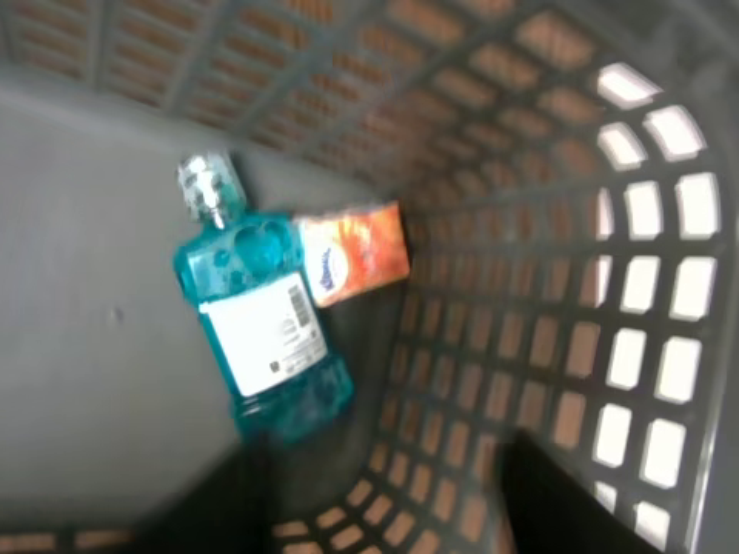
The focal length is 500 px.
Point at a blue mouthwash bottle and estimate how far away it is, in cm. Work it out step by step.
Pixel: (239, 263)
Endpoints: (197, 155), (308, 433)
Size in pixels = √((308 − 197)² + (433 − 155)²) = 299 px
Actual size ≈ 18.2 cm
Depth = focal length × actual size / size in pixels = 500 × 18.2 / 299 = 30.4 cm
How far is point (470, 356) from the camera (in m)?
0.305
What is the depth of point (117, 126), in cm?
27.8
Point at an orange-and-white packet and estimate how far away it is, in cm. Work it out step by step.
Pixel: (356, 254)
Endpoints: (346, 211), (361, 291)
Size in pixels = √((361 − 346)² + (291 − 211)²) = 81 px
Actual size ≈ 5.4 cm
Depth = focal length × actual size / size in pixels = 500 × 5.4 / 81 = 33.3 cm
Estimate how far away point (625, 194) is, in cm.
22.9
